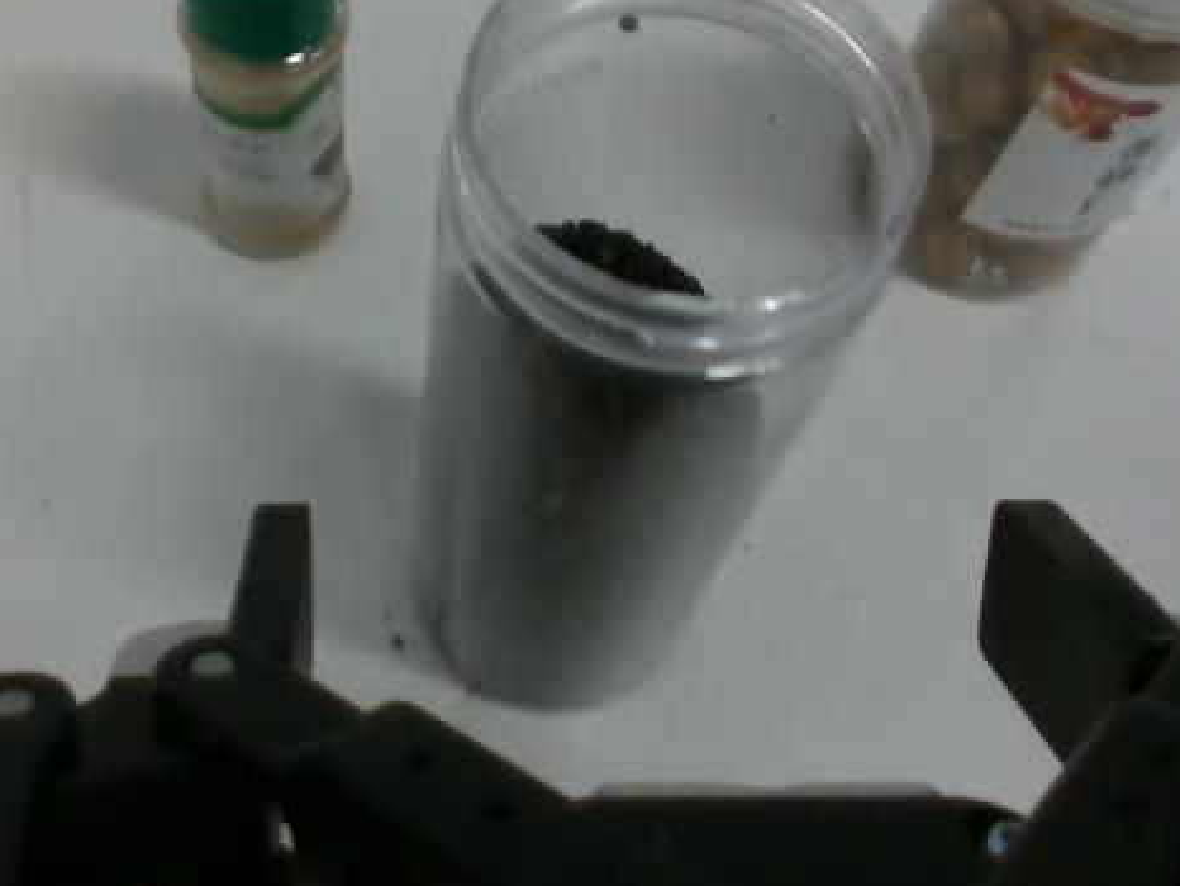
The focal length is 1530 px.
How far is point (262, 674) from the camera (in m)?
0.138
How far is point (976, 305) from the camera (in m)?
0.392
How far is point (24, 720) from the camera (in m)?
0.128
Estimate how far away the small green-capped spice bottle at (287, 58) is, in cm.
33.9
